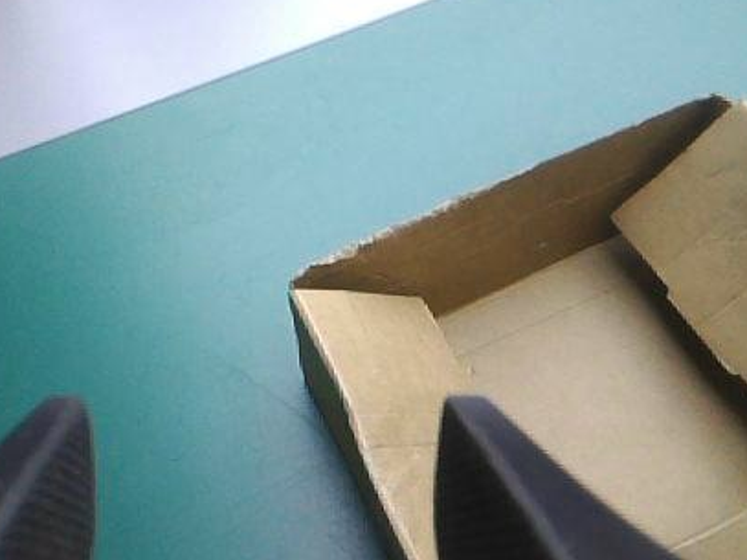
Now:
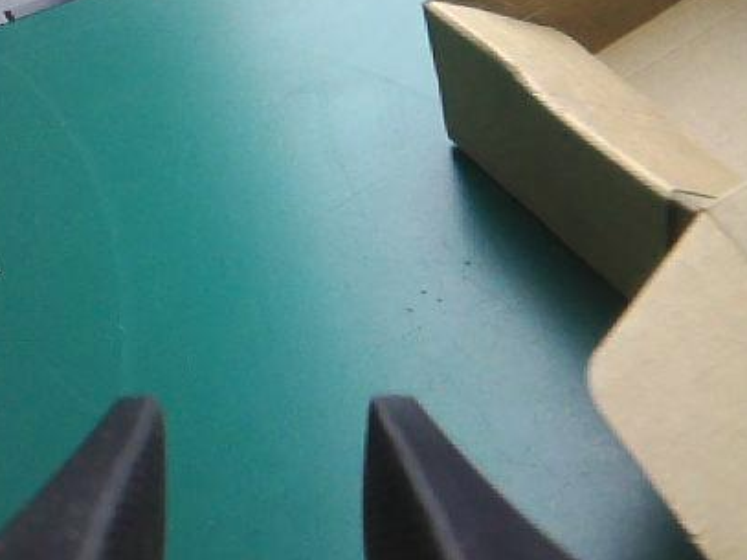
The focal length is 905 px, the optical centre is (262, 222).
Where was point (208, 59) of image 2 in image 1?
[34, 313]
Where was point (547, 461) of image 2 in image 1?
out of view
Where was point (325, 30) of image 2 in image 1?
[163, 281]
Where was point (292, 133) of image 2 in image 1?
[139, 433]
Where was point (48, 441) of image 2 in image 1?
out of view
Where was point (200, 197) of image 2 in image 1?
hidden
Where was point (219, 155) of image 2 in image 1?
hidden
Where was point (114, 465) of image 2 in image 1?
on the gripper
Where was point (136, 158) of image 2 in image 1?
out of view
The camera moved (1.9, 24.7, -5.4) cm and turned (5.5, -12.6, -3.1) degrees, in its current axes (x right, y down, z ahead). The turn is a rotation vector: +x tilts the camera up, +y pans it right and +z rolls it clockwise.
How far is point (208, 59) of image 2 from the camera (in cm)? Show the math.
In image 1: (34, 313)
Lens distortion: small
Corrected for the turn = (34, 313) rotated by (-5.5, 12.6, 3.1) degrees = (229, 391)
Disparity in y = 391 − 59 = 332 px
Pixels from centre = 391 − 222 = 169 px
Depth = (focal length × move down − pixels from centre × move ahead) ÷ disparity = (905 × 24.7 − 169 × (-5.4)) ÷ 332 = (22353.5 − (-912.6)) ÷ 332 = 23266.1 ÷ 332 = 70.1 cm
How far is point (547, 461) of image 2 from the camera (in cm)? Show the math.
In image 1: out of view, so can't triangulate
Depth ≈ 41.0 cm
